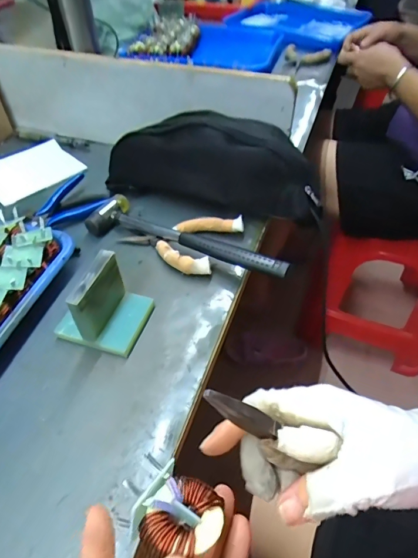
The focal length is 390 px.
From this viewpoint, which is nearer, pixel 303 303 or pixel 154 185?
pixel 154 185

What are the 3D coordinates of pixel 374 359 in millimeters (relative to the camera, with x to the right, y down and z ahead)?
(512, 249, 1191)

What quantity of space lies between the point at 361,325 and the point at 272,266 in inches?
33.22

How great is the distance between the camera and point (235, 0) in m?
1.278

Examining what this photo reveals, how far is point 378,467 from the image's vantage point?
0.202 m

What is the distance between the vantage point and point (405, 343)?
1.130 meters

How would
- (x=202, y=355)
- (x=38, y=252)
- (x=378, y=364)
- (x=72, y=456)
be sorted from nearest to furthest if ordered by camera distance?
(x=72, y=456) → (x=202, y=355) → (x=38, y=252) → (x=378, y=364)

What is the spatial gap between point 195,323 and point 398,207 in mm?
655

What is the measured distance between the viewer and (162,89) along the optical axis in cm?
54.8

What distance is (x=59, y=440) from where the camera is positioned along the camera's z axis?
0.302 meters

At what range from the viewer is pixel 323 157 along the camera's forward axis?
3.085ft

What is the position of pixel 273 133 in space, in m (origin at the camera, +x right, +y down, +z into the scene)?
(0.078, -0.177, 0.469)

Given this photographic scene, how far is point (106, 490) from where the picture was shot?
10.98 inches

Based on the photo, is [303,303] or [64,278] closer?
[64,278]

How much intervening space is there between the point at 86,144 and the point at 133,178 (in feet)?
0.596

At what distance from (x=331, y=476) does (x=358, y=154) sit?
91.9 centimetres

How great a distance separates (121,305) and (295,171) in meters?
0.243

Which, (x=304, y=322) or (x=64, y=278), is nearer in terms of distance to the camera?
(x=64, y=278)

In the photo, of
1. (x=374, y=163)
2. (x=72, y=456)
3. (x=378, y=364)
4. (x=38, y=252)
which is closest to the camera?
(x=72, y=456)

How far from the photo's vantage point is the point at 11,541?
257mm

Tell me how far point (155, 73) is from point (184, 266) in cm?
30.2

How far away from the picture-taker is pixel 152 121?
0.586 m

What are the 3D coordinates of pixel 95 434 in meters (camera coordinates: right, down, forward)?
(-0.090, 0.123, 0.306)
